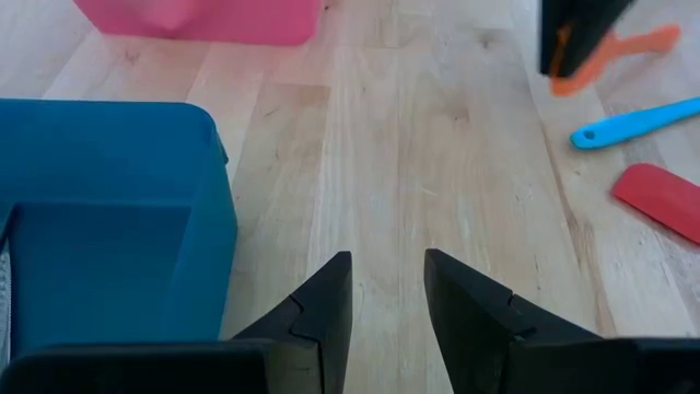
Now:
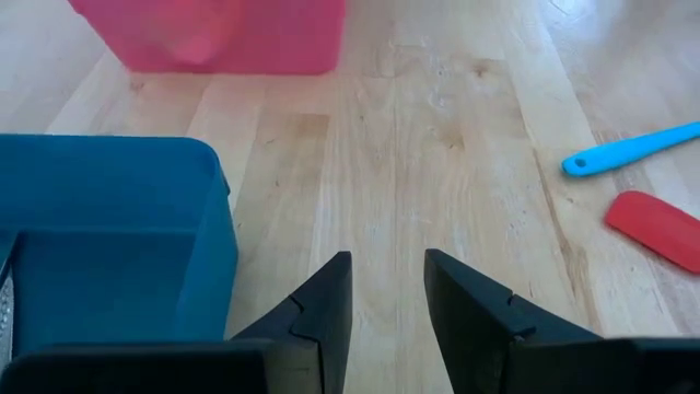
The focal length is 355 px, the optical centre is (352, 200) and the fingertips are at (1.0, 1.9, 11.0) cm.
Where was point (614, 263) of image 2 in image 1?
[621, 236]
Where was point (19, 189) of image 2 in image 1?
[12, 157]
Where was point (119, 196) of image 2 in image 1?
[115, 166]
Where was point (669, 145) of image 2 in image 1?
[682, 117]
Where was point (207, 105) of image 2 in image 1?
[205, 75]
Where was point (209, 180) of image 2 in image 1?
[206, 148]
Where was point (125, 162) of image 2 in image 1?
[119, 129]
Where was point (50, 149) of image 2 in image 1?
[45, 115]
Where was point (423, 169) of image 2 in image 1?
[427, 141]
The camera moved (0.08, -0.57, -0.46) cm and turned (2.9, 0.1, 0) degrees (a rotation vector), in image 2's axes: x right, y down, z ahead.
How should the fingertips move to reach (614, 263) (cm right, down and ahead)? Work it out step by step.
Same point in image 1: (621, 236)
Lens distortion: small
With the camera's turn undone = (621, 236) rotated by (-2.9, -0.1, 0) degrees = (622, 254)
Disparity in y = 254 - 263 = -9 px, too small to triangulate
Depth ≈ 19.5 cm
Right of the camera ≈ 14.6 cm
Down from the camera ≈ 3.5 cm
Offset = (right, down, depth) - fingertips = (14.6, 3.5, 19.5) - (1.0, 1.9, 11.0) = (13.6, 1.6, 8.5) cm
Between the fingers? no
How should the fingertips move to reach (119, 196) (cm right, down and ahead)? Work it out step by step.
Same point in image 1: (115, 166)
Lens distortion: small
With the camera's turn undone = (115, 166) rotated by (-2.9, -0.1, 0) degrees = (115, 184)
Disparity in y = 184 - 196 = -12 px
Pixels from centre = 184 - 200 = -16 px
Depth = (focal length * move down - pixels from centre * move ahead) / disparity = (355 * (-0.57) - (-16) * (-0.46)) / (-12) = (-202.35 - 7.36) / (-12) = -209.71 / (-12) = 17.5 cm
Right of the camera = (x - centre x) * depth / focal length = (119 - 352) * 17.5 / 355 = -11.5 cm
Down from the camera = (y - centre y) * depth / focal length = (196 - 200) * 17.5 / 355 = -0.2 cm
Offset = (right, down, depth) - fingertips = (-11.5, -0.2, 17.5) - (1.0, 1.9, 11.0) = (-12.5, -2.1, 6.5) cm
Between the fingers? no
